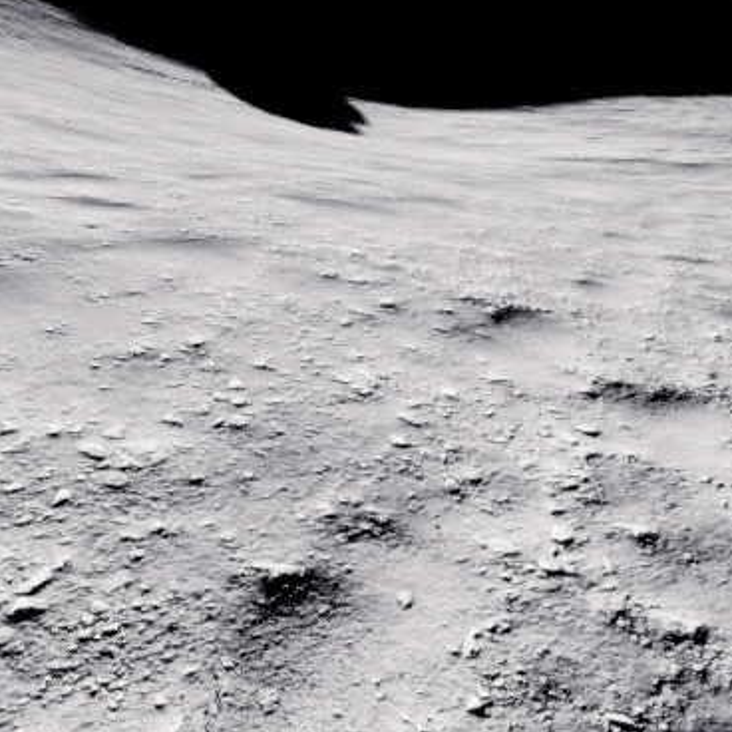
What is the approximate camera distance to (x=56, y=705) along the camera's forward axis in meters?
1.43

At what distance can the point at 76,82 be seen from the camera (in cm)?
1391

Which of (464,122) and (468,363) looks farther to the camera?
(464,122)

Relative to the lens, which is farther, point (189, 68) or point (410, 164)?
point (189, 68)

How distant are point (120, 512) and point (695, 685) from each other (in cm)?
172

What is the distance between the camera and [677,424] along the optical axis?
313cm

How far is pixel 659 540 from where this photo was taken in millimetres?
2297

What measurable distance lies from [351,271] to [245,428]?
209cm

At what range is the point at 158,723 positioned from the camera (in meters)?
1.44

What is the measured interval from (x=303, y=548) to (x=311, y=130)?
16.0 metres

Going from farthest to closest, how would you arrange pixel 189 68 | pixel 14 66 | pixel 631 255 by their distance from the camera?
1. pixel 189 68
2. pixel 14 66
3. pixel 631 255

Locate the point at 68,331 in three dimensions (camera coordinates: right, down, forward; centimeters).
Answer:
(-135, -16, 289)

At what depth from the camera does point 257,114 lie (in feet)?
57.3

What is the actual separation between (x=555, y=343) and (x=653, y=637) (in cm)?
222

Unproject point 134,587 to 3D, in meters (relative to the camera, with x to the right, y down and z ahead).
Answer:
(-0.63, 0.60, 1.74)

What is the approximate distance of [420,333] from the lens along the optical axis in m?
3.62

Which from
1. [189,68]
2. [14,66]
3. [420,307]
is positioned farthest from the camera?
[189,68]

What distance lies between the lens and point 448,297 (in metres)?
4.22

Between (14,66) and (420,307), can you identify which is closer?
(420,307)

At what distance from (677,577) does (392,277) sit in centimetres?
274

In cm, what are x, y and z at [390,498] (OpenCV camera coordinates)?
(9, 47, 228)

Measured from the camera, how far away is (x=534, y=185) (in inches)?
431

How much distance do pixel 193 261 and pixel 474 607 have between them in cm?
283
